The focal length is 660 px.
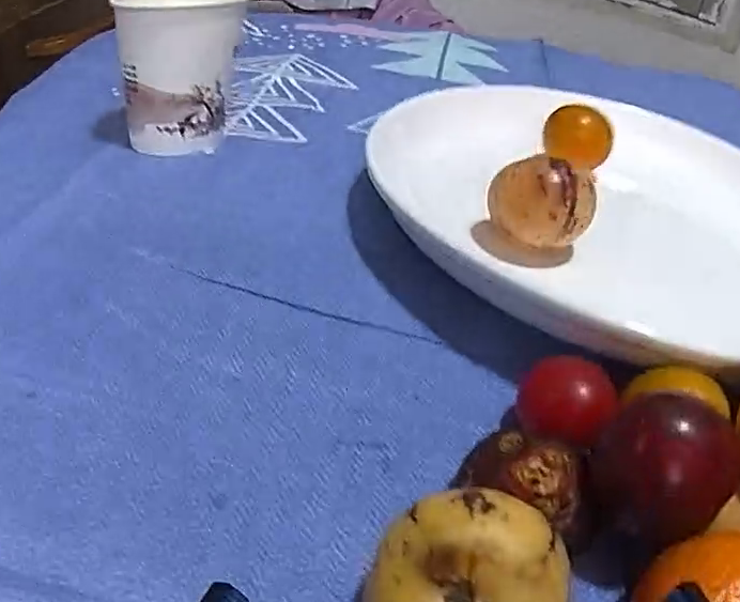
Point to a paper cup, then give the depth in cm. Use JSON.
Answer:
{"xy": [175, 70], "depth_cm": 30.5}

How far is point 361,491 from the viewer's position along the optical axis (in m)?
0.175

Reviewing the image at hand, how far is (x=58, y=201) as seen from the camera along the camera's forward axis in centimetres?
28.4

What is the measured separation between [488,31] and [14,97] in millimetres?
1166

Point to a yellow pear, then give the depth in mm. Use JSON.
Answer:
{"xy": [464, 593], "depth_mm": 116}

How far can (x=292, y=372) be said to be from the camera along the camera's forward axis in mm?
210

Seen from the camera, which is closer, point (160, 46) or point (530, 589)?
point (530, 589)

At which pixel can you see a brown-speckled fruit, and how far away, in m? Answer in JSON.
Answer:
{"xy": [541, 203], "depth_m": 0.239}

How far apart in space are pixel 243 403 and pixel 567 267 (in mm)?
149

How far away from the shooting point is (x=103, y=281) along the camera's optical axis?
23.8 cm

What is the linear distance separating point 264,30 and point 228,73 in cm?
24.8

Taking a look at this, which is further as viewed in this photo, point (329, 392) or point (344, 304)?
point (344, 304)

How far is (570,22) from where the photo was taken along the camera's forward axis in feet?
4.354

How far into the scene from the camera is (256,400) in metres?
0.198

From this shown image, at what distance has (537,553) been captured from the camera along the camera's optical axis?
11.6cm

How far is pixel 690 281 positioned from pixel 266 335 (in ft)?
0.623

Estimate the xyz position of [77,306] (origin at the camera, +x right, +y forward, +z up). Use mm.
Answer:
(-107, 224, 2)

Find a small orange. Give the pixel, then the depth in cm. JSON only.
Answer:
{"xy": [579, 134], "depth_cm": 27.2}

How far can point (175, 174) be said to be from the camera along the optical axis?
0.314m

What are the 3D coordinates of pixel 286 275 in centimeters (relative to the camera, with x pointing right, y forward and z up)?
(-3.2, 25.1, 1.0)

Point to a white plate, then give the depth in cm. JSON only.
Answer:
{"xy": [731, 278], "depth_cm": 28.6}

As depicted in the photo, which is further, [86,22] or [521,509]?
[86,22]
